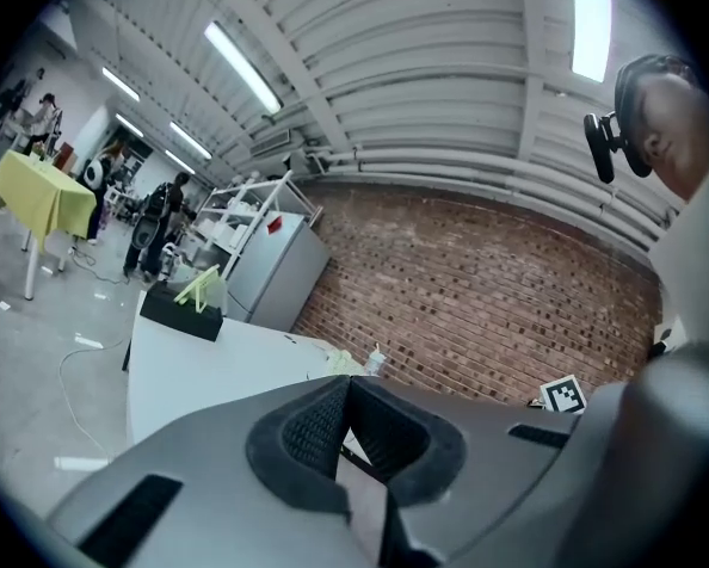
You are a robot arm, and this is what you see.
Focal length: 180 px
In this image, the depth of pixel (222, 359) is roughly 42.7 cm.
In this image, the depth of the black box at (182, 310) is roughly 39.2 cm.
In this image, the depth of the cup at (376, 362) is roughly 106.7 cm.
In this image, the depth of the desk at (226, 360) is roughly 43.2 cm.
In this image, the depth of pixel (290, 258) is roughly 137.6 cm.
